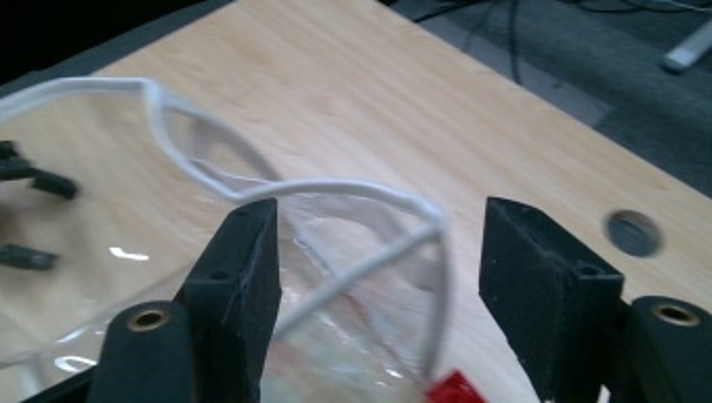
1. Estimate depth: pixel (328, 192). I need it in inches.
It's 8 in away.
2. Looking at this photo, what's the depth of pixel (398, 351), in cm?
Estimated at 35 cm.
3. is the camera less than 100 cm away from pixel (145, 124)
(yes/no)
yes
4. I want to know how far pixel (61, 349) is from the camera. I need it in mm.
352 mm from the camera.
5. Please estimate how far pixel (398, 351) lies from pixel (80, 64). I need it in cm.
Looks like 147 cm.
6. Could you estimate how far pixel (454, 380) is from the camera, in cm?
It's about 32 cm away.
